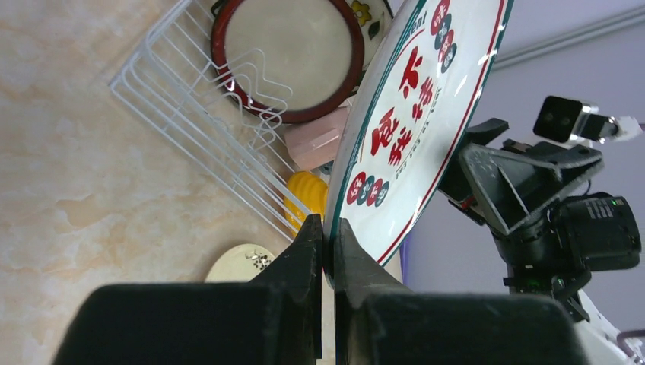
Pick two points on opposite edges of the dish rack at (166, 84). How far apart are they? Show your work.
True size: about 15.4 cm
Edge pixels: (196, 163), (266, 79)
Size in the image = sqrt((266 - 196)^2 + (163 - 79)^2) = 109 px
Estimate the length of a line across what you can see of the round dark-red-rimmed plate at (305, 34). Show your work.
True size: about 20.2 cm
Edge pixels: (214, 61), (363, 61)
Size in the image = 363 - 214 = 149 px
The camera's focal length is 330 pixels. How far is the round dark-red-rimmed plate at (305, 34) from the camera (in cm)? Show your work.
Depth = focal length * true size / size in the image = 330 * 20.2 / 149 = 44.7 cm
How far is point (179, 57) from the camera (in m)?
0.418
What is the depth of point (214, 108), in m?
0.453
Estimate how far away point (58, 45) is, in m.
0.306
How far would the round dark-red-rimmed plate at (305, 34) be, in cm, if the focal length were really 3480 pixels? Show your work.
Depth = focal length * true size / size in the image = 3480 * 20.2 / 149 = 471.8 cm
